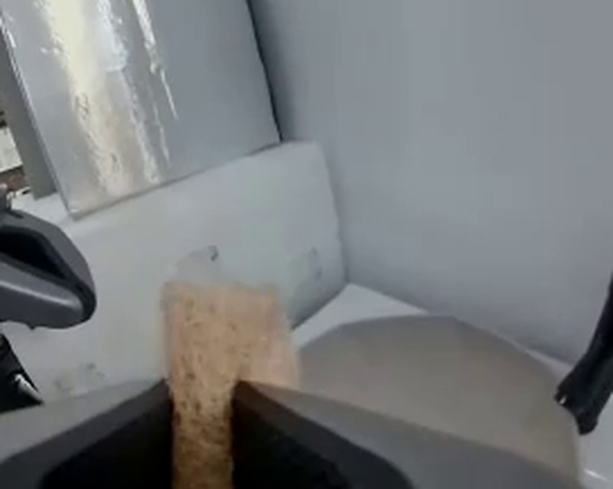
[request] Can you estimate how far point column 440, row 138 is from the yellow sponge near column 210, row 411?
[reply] roughly 40.3 cm
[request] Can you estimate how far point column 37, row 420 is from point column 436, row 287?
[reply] roughly 50.4 cm
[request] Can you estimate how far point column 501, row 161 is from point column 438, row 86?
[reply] roughly 10.9 cm
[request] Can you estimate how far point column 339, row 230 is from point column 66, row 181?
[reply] roughly 43.1 cm
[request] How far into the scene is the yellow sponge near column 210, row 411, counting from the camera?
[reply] roughly 10.0 cm
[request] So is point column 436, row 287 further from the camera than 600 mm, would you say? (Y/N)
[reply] N
